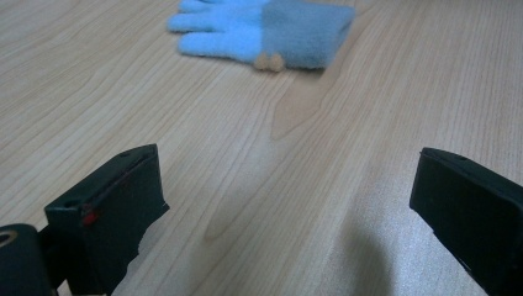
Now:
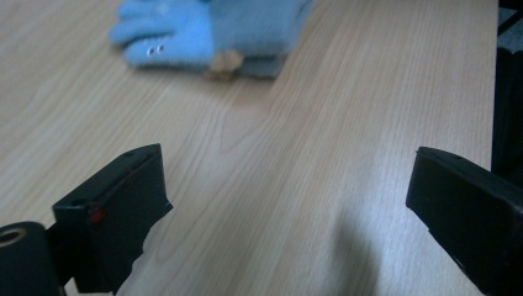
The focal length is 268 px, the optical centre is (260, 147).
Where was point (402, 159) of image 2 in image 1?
hidden
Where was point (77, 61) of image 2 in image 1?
[132, 47]
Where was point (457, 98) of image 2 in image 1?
[519, 103]
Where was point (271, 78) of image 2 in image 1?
[322, 73]
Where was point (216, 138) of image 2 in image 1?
[267, 126]
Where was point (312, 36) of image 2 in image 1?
[363, 36]
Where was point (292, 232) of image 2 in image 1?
[346, 223]
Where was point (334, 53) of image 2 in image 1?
[386, 53]
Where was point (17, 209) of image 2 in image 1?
[73, 178]
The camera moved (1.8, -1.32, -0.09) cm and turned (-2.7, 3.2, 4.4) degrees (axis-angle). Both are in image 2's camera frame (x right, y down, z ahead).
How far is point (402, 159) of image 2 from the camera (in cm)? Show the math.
Match in image 1: hidden, so can't triangulate
Depth by eye ~ 13.3 cm
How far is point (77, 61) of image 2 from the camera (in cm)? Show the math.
Match in image 1: (132, 47)
Lens distortion: small
Without the rotation = (132, 47) rotated by (2.7, -3.2, -4.4) degrees = (102, 40)
Shift in x = 102 - 77 = 25 px
Pixels from centre = 102 - 260 = -158 px
Depth = (focal length * move right - pixels from centre * move ahead) / shift = (268 * 1.8 - (-158) * (-0.09)) / 25 = (482.4 - 14.22) / 25 = 468.18 / 25 = 18.7 cm
